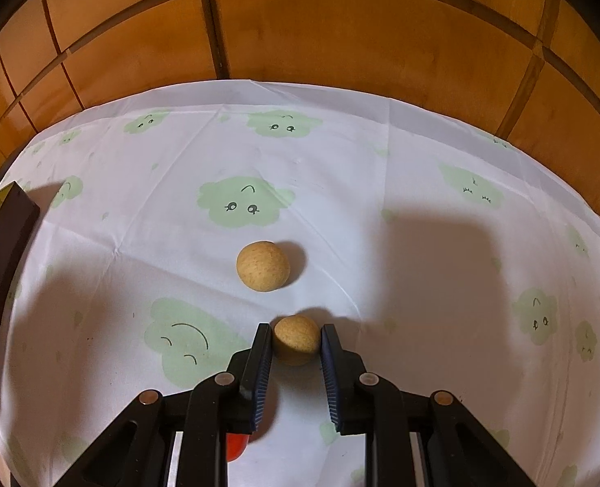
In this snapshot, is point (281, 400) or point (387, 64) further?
point (387, 64)

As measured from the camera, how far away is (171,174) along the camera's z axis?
6.97 inches

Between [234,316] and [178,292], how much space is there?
3.7 cm

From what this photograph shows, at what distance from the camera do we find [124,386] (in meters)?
0.10

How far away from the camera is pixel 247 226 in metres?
0.15

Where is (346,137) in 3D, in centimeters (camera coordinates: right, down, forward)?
(3.9, -9.1, 19.8)

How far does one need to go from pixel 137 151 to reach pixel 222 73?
0.563 feet

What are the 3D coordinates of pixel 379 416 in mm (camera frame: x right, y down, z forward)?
(23, 49, 56)

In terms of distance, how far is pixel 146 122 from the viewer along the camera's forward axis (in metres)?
0.23

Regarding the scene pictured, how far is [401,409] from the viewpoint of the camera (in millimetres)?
58

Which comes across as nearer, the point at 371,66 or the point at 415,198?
the point at 415,198

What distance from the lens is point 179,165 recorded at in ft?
0.60

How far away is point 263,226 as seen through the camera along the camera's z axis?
0.15 meters

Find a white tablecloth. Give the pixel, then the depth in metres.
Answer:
(342, 184), 0.170 metres

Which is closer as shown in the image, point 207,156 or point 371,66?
point 207,156

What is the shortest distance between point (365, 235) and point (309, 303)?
0.179 feet

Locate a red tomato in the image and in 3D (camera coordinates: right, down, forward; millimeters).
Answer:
(236, 447), at (-26, 84, 76)

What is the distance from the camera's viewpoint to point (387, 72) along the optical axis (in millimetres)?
229

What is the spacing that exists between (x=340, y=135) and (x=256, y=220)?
0.359 feet

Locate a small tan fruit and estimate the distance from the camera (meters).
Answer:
[296,339], 0.104 meters
